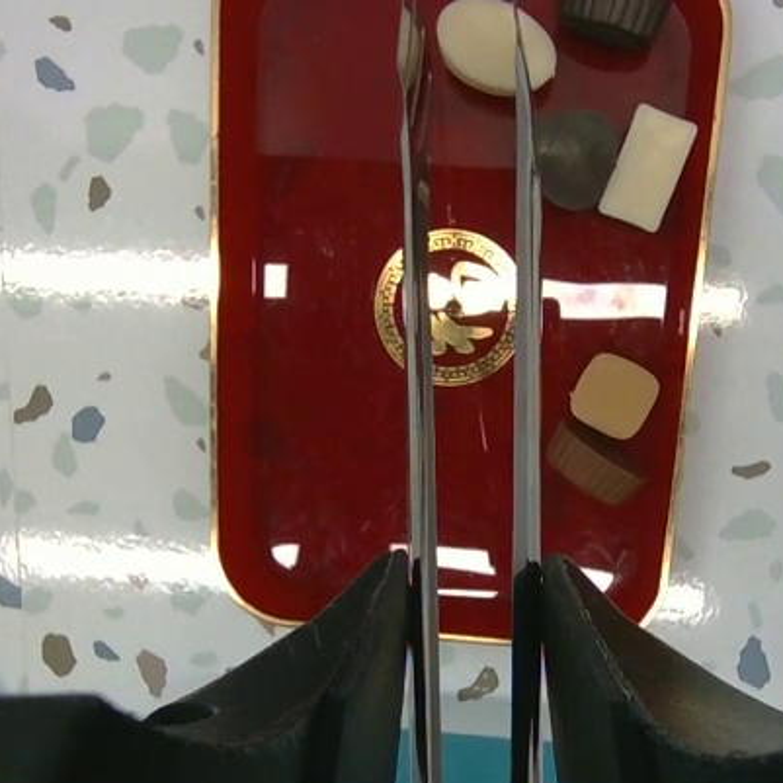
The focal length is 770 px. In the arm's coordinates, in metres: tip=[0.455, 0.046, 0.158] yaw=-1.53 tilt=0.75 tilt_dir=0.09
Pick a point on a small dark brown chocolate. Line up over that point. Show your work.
Small dark brown chocolate: at (576, 141)
Where the gripper would land: (499, 479)
Gap right in the image ~ 0.026 m
Gap up in the image ~ 0.114 m
Image right, in the arm's axes = (cos(yaw), sin(yaw)) = (cos(-1.53), sin(-1.53)) = (0.041, -0.999)
Image up, in the arm's axes = (-sin(yaw), cos(yaw)) = (0.999, 0.041)
Move = gap right * image right + gap up * image up = 0.026 * (0.041, -0.999) + 0.114 * (0.999, 0.041) = (0.115, -0.021) m
Goal = tip + move = (0.455, 0.046) + (0.115, -0.021) = (0.570, 0.025) m
Length of the move = sqrt(0.115**2 + (-0.021)**2) = 0.117 m
Lined up already (within 0.02 m)? 0.117 >= 0.02, so no
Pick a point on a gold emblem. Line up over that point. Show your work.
Gold emblem: at (473, 272)
Where the gripper would land: (499, 479)
Gap right in the image ~ -0.009 m
Gap up in the image ~ 0.075 m
Image right, in the arm's axes = (cos(yaw), sin(yaw)) = (cos(-1.53), sin(-1.53)) = (0.041, -0.999)
Image up, in the arm's axes = (-sin(yaw), cos(yaw)) = (0.999, 0.041)
Move = gap right * image right + gap up * image up = -0.009 * (0.041, -0.999) + 0.075 * (0.999, 0.041) = (0.075, 0.012) m
Goal = tip + move = (0.455, 0.046) + (0.075, 0.012) = (0.530, 0.058) m
Length of the move = sqrt(0.075**2 + 0.012**2) = 0.076 m
Lined up already (within 0.02 m)? 0.076 >= 0.02, so no
